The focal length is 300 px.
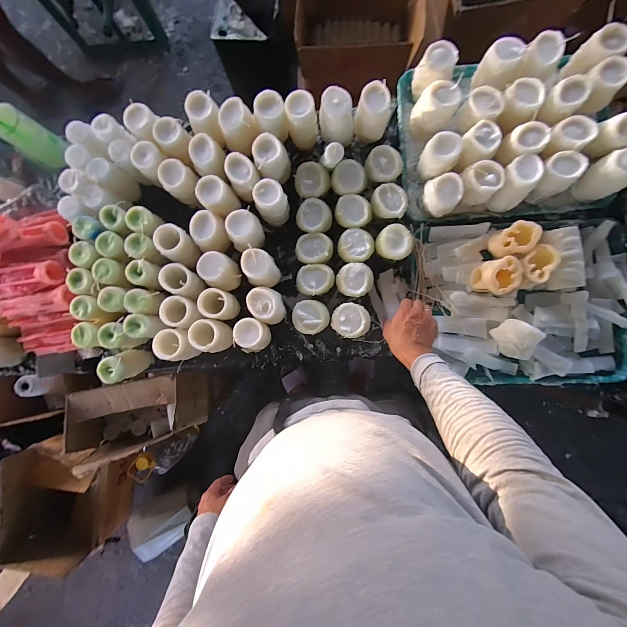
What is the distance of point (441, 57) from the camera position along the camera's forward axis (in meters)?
0.576

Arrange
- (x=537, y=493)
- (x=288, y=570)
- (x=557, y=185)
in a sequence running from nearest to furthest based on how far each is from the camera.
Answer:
(x=288, y=570)
(x=537, y=493)
(x=557, y=185)

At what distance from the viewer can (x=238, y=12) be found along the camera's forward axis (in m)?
1.095

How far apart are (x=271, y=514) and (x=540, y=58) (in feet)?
2.841

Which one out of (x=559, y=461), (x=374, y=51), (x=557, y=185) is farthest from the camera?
(x=559, y=461)

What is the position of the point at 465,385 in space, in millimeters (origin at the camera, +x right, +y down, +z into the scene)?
(236, 111, 459)

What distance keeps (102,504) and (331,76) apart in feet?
5.319

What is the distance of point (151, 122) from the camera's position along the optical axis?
1.990ft

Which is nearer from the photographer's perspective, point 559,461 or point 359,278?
point 359,278

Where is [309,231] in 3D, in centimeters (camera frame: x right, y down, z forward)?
(-0.9, -17.6, 63.4)

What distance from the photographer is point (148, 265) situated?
60.0cm

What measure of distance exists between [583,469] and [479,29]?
167.4cm

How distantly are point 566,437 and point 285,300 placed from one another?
1.343 m

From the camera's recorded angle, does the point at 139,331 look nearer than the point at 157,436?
Yes

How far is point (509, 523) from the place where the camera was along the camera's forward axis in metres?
0.292

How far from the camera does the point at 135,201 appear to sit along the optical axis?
69.4 cm

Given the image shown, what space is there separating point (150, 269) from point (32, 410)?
1.009 m

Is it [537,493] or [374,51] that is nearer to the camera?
[537,493]

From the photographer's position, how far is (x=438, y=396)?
458 mm

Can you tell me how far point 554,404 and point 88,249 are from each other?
1671 mm

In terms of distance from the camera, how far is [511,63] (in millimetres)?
576

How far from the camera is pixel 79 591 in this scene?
126.8 cm

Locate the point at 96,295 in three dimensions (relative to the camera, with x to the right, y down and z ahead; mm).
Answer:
(-433, -36, 592)
